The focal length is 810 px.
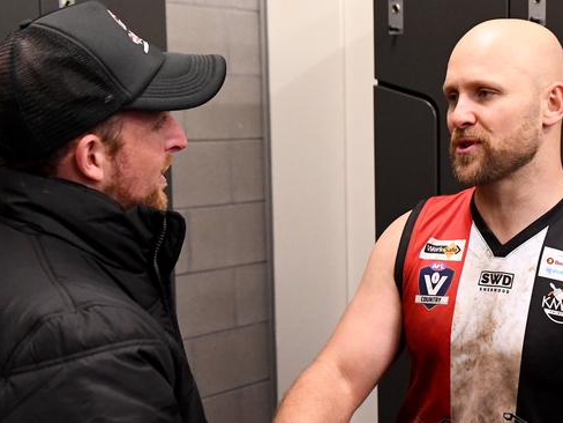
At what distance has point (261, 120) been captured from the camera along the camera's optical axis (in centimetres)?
293

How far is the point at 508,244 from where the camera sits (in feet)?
5.23

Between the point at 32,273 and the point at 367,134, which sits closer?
the point at 32,273

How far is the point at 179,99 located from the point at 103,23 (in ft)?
0.50

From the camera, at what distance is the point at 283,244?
298 cm

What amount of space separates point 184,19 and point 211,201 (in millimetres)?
624

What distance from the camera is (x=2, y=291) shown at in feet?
3.34

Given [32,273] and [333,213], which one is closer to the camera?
[32,273]

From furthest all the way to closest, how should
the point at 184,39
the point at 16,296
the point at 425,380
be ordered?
the point at 184,39 → the point at 425,380 → the point at 16,296

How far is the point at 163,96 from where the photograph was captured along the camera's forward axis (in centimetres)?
120

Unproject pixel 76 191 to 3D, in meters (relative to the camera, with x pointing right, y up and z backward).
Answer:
(-0.28, 0.03, -1.12)

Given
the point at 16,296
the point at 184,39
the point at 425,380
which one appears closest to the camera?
the point at 16,296

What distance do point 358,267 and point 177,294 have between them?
646 millimetres

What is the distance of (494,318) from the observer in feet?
5.10

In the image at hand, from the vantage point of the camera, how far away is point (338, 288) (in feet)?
9.80

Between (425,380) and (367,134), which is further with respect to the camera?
(367,134)

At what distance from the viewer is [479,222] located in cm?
165

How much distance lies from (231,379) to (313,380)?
137 centimetres

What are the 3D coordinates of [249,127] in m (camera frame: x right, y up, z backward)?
(-0.11, 0.30, -2.89)

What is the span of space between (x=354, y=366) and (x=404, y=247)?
27 centimetres

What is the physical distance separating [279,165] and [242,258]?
1.18ft

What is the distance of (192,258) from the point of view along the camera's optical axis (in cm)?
279

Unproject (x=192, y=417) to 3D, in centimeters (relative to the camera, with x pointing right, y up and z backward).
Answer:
(-13, -30, -116)
